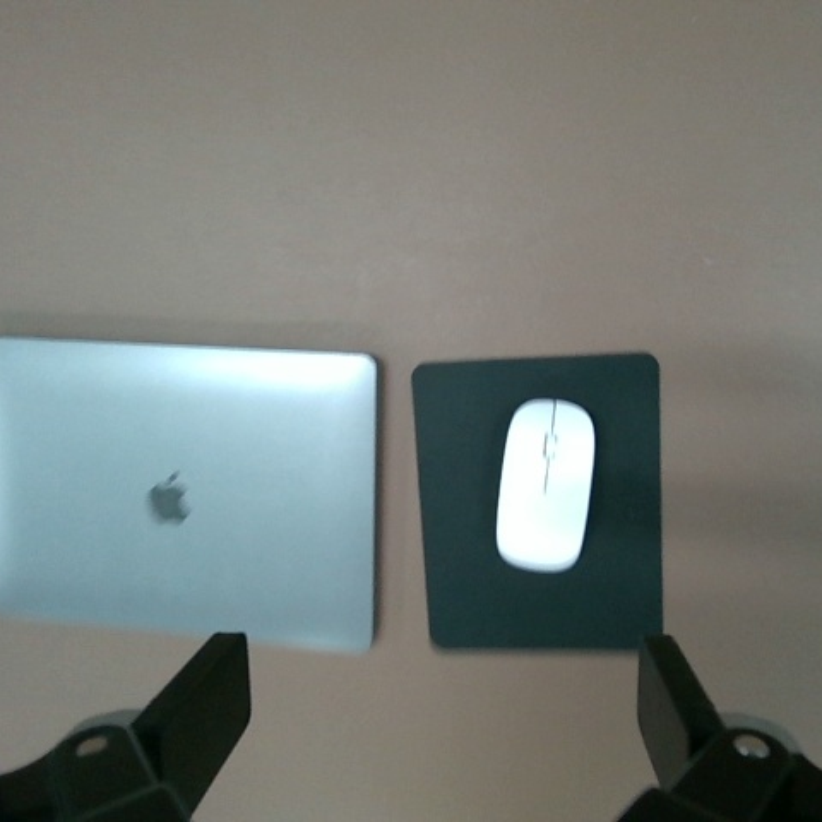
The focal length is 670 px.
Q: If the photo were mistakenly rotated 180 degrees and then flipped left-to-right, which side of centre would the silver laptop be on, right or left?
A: left
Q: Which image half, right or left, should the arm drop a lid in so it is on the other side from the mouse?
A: left
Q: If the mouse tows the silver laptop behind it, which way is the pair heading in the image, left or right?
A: right
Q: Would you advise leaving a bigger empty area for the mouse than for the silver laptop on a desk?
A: no
